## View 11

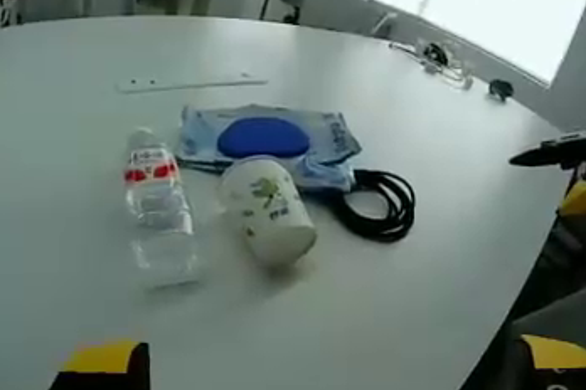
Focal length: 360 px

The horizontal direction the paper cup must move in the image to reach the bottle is left.
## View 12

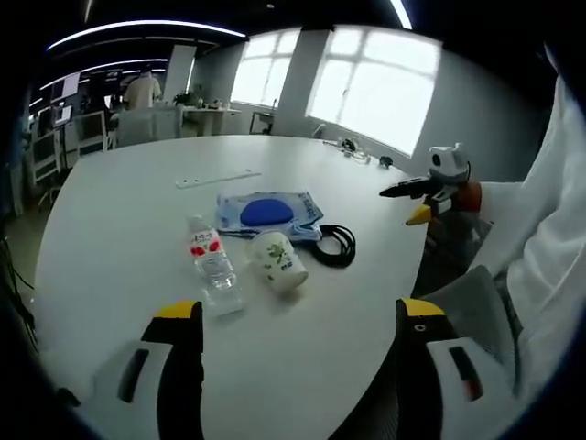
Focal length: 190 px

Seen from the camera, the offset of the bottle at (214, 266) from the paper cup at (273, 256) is 2.8 inches left, 0.3 inches down and 1.6 inches back.
